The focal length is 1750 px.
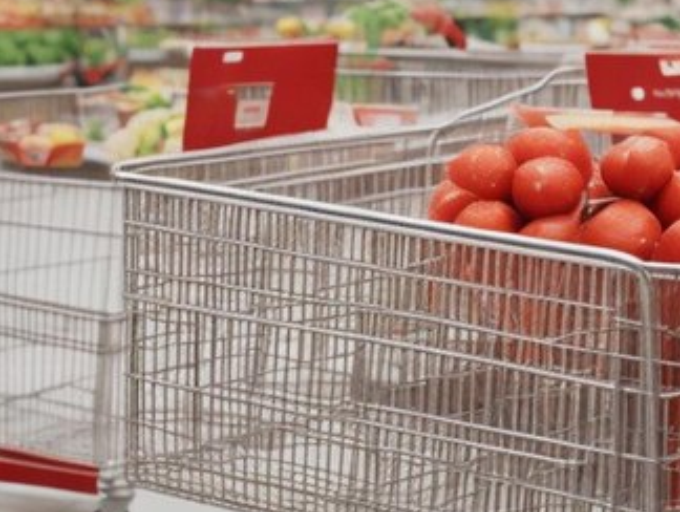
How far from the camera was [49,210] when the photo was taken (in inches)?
154

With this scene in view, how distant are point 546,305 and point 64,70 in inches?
364

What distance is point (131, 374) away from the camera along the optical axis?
8.52 ft

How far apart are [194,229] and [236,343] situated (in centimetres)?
18

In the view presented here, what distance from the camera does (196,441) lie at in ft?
8.44

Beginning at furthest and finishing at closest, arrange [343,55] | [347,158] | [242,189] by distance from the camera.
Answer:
[343,55] → [347,158] → [242,189]

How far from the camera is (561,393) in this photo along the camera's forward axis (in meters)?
2.16

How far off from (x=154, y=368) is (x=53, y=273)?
206 cm

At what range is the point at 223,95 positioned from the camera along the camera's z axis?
3320mm

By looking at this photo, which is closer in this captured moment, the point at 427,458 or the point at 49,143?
the point at 427,458

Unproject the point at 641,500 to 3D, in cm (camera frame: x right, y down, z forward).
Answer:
(36, 29, 209)

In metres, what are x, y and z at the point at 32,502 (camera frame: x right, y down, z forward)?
(-0.68, 0.54, 3.86)

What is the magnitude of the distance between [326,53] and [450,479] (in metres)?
1.41

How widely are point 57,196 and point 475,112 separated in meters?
0.96

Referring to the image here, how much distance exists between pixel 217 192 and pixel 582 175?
514 mm

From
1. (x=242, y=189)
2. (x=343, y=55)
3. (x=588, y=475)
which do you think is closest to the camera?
(x=588, y=475)

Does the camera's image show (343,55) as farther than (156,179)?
Yes

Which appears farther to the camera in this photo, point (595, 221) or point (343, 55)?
point (343, 55)

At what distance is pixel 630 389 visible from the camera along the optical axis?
80.1 inches

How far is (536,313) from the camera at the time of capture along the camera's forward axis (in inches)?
86.0

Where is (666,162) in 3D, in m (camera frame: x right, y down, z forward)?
(0.44, -0.13, 2.37)

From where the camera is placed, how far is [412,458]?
7.73 ft

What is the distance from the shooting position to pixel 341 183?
2869 millimetres
